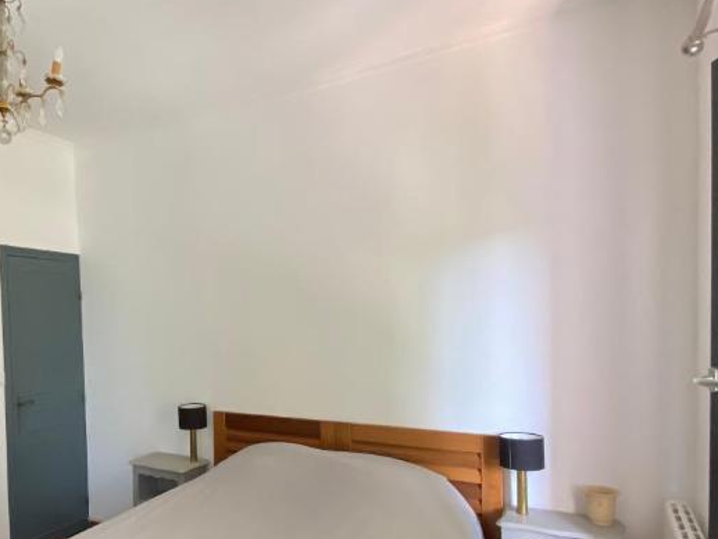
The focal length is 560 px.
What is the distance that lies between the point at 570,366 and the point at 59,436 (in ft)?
9.83

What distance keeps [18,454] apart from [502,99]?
3.26m

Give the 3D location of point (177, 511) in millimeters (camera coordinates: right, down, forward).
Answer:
(-769, 1035, 2187)

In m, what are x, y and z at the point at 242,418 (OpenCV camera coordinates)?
(-0.69, 0.88, 3.18)

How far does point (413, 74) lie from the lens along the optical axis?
118 inches

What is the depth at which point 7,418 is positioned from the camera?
2957 mm

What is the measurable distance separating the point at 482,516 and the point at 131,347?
2296mm

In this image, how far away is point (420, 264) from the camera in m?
2.91

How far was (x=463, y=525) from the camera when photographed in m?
2.36

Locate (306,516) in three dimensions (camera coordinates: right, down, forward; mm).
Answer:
(-219, 1014, 2220)

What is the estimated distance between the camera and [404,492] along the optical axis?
2.45 m

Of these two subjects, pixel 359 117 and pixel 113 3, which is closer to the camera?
pixel 113 3

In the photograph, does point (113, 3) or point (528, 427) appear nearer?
point (113, 3)

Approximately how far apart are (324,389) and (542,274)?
1.16 meters

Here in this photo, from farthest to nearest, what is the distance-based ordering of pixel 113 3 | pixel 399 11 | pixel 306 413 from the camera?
1. pixel 306 413
2. pixel 399 11
3. pixel 113 3

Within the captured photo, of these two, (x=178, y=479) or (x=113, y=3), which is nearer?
(x=113, y=3)

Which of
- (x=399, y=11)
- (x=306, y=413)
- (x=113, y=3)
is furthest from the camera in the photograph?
(x=306, y=413)

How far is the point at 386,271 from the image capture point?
2.97 m

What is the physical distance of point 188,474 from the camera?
3.02 metres

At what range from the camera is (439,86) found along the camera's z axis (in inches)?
116

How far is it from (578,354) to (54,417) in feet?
9.89

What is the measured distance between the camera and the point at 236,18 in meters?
2.41

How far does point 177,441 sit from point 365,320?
1463 mm
